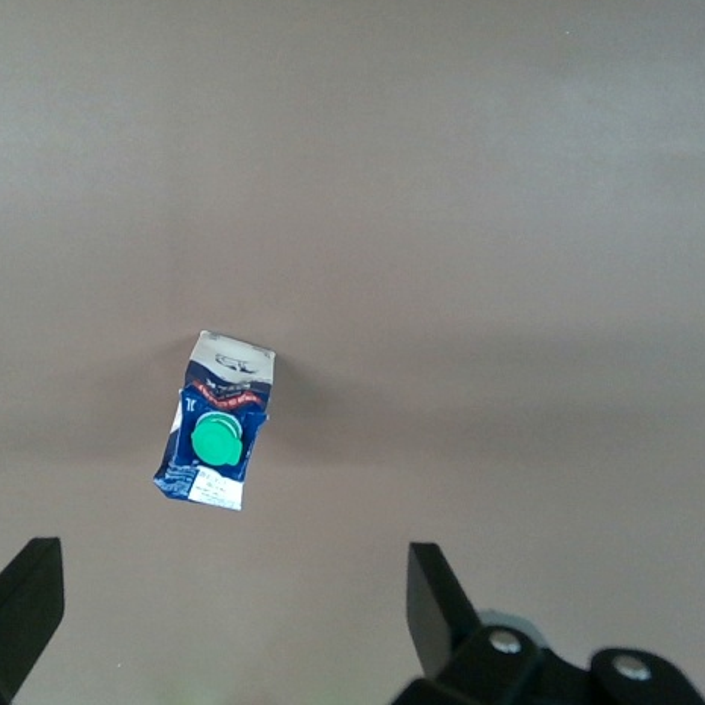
- fingertip distance (the milk) (cm): 22.5
